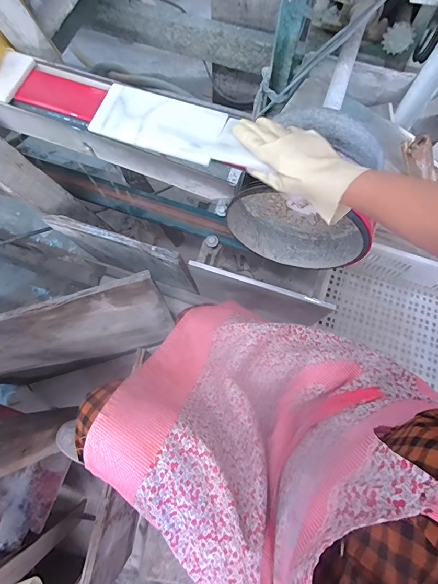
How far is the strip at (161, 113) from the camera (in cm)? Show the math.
Edge pixels: (99, 107), (216, 140)
Physical span ≈ 19.3 cm
Apparent span = √((216 − 99)² + (140 − 107)²) = 122 px
Focal length ≈ 330 px
Distance from the camera = focal length × physical span ÷ apparent span = 330 × 19.3 ÷ 122 = 52.2 cm
